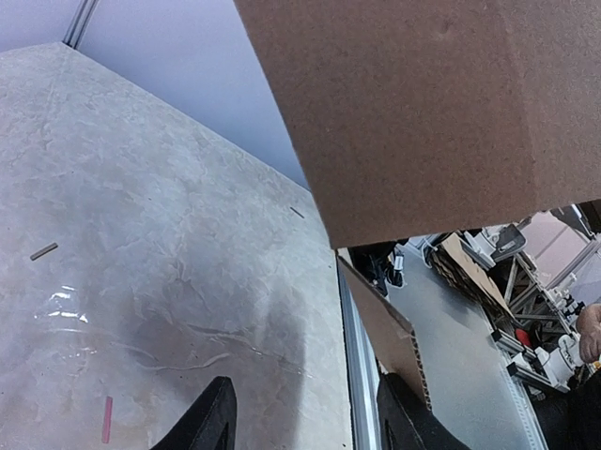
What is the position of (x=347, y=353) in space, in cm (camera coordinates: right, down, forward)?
(5.7, 15.7, 38.3)

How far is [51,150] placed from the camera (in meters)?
0.31

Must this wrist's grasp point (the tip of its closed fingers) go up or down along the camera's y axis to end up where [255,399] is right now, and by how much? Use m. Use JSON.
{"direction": "down", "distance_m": 0.101}

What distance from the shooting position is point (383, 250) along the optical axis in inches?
22.50

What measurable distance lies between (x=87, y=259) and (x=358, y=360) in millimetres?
320

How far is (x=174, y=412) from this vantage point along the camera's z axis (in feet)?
0.68

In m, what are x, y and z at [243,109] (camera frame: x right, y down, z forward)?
(-0.124, -0.249, 0.673)

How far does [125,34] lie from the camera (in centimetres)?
57.1

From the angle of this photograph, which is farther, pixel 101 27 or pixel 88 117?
pixel 101 27

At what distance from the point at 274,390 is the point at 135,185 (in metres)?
0.28

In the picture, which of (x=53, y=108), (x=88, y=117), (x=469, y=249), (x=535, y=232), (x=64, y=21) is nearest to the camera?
(x=53, y=108)

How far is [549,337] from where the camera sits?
2661 mm

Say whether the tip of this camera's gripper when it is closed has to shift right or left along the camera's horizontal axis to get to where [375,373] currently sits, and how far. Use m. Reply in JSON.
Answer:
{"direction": "right", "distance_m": 0.090}

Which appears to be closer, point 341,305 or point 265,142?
point 341,305

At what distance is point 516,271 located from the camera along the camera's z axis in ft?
10.93

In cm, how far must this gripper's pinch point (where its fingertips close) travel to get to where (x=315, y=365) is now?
26.1

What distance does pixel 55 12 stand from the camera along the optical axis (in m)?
0.44

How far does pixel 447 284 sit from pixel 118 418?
79.5 centimetres

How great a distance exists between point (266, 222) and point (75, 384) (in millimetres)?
355

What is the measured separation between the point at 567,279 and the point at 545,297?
0.31m

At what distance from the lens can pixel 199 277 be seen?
329 millimetres

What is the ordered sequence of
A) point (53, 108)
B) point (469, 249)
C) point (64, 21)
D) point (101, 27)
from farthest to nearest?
point (469, 249), point (101, 27), point (64, 21), point (53, 108)

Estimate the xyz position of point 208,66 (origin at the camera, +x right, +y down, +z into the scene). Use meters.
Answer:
(-0.194, -0.334, 0.621)

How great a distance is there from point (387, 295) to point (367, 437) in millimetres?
282

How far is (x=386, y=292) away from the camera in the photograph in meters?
0.54

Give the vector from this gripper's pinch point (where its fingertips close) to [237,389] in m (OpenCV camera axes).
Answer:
(-0.057, 0.090, 0.163)

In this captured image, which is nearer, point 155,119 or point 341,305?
point 341,305
